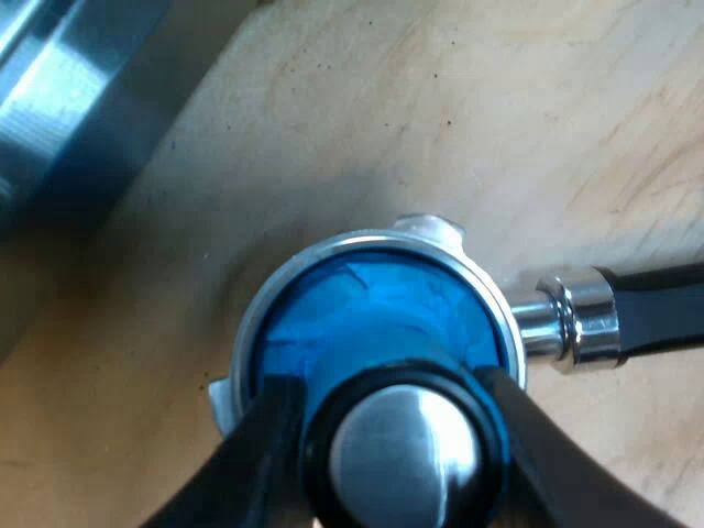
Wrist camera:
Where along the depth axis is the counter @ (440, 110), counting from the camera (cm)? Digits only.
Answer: 17.0
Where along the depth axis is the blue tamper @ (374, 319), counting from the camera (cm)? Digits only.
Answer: 11.1
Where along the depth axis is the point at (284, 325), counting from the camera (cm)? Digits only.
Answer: 12.0
